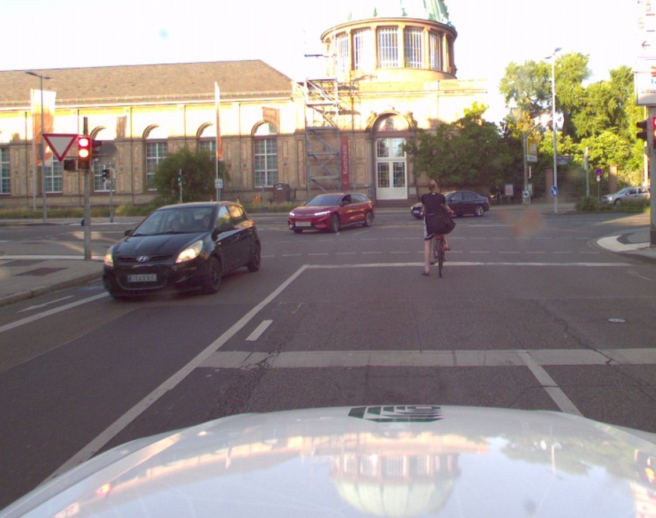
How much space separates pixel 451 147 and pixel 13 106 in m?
39.1

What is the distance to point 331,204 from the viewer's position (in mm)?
22605

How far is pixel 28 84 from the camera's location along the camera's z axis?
56269 mm

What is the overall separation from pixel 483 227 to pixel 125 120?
127ft

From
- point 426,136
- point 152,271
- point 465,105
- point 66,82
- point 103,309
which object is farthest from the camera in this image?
point 66,82

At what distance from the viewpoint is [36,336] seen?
276 inches

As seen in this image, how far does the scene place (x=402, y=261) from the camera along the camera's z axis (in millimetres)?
12259

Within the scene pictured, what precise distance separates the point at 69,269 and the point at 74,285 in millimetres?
1476

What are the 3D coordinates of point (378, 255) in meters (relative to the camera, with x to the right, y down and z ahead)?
(1.27, -0.11, 13.53)

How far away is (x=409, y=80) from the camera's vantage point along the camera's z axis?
1879 inches

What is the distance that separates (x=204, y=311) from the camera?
314 inches

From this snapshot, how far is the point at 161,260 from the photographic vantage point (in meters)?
9.16

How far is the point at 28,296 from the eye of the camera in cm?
1053

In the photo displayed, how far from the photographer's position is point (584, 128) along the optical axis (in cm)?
7041

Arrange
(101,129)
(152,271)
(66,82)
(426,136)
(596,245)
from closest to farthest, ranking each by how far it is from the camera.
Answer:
(152,271) → (596,245) → (426,136) → (101,129) → (66,82)

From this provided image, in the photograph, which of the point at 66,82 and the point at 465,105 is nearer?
the point at 465,105

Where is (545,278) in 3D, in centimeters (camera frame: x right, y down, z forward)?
(379, 33, 944)

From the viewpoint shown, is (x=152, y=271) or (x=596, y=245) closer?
(x=152, y=271)

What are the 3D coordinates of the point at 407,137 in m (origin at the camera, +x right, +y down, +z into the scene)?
(6.92, -10.17, 46.52)

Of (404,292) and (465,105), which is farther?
(465,105)

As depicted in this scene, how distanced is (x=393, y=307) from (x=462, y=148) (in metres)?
35.9

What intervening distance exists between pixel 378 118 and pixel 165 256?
3956cm

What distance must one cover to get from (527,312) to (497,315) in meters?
0.44
